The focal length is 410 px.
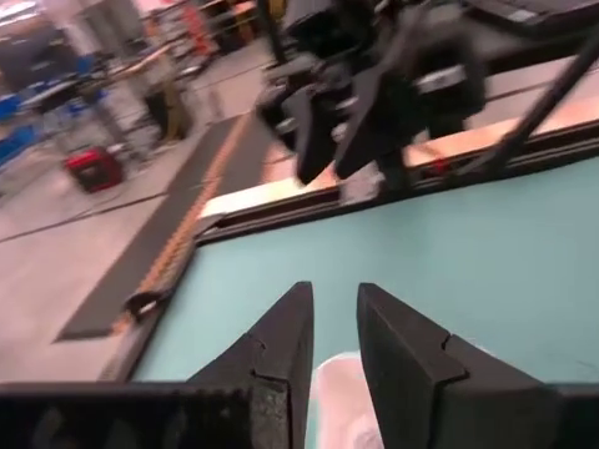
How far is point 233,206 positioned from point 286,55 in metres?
0.43

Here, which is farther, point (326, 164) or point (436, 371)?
point (326, 164)

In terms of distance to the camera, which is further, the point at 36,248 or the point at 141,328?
the point at 36,248

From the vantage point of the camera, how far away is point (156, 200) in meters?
3.08

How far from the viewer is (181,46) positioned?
180.24 inches

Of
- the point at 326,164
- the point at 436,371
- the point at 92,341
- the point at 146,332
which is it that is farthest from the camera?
the point at 92,341

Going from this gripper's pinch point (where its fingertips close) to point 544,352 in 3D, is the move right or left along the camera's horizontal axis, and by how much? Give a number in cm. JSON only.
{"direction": "right", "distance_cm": 21.0}

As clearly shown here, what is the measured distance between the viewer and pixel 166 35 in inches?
176.00

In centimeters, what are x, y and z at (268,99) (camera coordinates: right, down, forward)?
(-2.7, -10.8, 35.0)

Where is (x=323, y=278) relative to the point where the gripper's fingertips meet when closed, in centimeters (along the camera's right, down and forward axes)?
(2.3, 5.3, 43.7)

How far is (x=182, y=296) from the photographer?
63.6cm

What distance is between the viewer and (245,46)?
199.22 inches

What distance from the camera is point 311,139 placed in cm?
30.7

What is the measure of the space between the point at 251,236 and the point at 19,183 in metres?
5.06

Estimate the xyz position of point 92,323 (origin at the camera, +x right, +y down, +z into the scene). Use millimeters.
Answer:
(-1085, 521, 2102)

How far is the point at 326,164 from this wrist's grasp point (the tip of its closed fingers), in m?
0.22

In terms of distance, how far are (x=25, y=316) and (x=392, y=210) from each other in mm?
2630

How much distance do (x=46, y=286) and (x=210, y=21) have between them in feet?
11.53

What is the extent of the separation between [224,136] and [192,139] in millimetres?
461

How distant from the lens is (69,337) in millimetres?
2095

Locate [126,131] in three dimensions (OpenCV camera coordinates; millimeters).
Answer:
(-1716, -921, 3996)

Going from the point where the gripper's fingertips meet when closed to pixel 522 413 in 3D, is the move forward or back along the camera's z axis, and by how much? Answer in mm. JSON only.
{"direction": "back", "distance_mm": 69}

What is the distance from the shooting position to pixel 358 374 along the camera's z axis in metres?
0.35

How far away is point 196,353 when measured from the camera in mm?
524

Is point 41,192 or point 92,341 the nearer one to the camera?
point 92,341

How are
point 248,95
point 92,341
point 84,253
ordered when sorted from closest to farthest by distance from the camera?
point 92,341 < point 84,253 < point 248,95

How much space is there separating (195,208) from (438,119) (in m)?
2.55
